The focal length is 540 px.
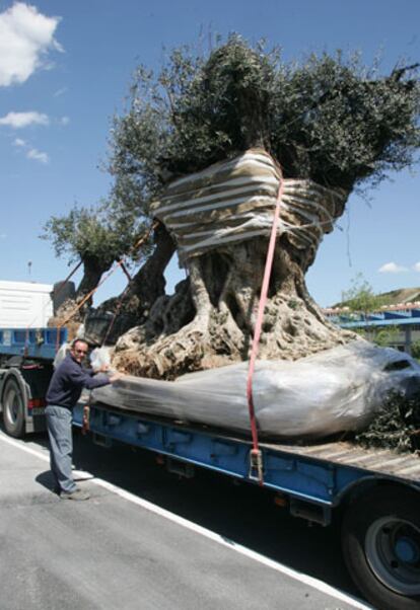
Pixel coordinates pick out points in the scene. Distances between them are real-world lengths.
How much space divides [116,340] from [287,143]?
3.82 m

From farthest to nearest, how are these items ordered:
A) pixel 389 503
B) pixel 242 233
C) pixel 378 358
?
pixel 242 233
pixel 378 358
pixel 389 503

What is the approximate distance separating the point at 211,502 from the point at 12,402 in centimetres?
479

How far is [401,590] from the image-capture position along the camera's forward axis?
3404 mm

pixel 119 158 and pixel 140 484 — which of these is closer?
pixel 140 484

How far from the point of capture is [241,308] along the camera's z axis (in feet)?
21.1

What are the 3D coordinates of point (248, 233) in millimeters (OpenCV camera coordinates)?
(424, -797, 5965)

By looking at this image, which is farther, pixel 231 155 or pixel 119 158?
pixel 119 158

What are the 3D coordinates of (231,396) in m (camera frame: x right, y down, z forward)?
(0.18, 0.77, 4.50)

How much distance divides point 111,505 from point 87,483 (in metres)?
0.87

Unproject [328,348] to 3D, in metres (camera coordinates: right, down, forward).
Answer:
(1.24, 0.45, 5.62)

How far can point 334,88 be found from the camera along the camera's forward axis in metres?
6.59

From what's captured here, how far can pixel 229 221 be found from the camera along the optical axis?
239 inches

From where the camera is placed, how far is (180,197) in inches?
261

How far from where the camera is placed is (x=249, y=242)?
6273mm

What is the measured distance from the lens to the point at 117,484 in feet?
21.2

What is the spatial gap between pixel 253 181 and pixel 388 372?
98.5 inches

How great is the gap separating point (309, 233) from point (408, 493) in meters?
3.76

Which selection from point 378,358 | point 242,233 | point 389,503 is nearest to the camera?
point 389,503

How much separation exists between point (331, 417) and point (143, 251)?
724cm

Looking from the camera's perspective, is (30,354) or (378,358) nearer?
(378,358)

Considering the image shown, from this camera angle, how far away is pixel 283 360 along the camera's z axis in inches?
206

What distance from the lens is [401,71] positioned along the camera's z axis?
6.64m
